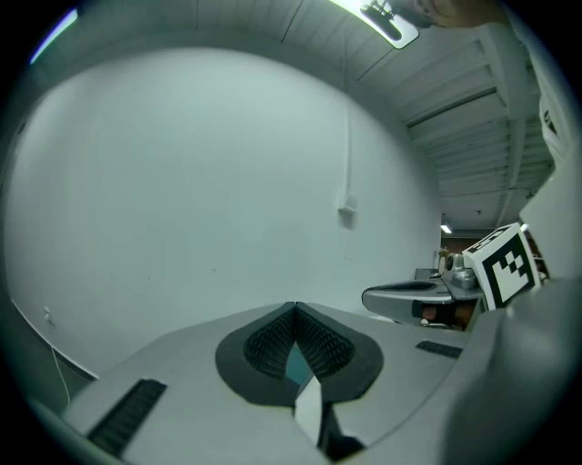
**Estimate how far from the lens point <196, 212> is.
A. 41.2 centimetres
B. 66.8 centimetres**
A

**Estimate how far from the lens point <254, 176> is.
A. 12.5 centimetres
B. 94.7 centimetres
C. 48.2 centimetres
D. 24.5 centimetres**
C

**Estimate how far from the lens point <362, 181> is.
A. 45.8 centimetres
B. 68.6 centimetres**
B

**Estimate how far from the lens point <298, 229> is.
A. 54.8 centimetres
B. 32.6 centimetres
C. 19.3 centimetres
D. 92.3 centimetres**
A

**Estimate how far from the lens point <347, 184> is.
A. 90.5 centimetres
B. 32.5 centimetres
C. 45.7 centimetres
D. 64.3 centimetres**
D

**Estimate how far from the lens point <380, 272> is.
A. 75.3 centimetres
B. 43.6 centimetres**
A

